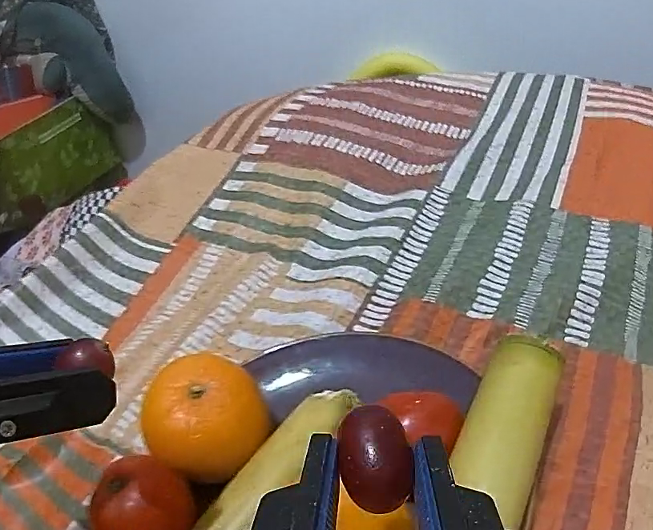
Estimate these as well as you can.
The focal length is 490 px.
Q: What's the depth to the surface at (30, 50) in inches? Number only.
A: 49
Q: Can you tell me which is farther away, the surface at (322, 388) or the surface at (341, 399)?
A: surface at (322, 388)
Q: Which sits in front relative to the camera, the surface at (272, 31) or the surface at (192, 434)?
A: surface at (192, 434)
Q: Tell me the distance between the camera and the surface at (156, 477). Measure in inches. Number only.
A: 8
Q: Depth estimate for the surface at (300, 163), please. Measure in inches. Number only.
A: 18
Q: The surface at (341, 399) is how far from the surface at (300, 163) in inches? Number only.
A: 11
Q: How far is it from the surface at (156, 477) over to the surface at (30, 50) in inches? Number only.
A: 62
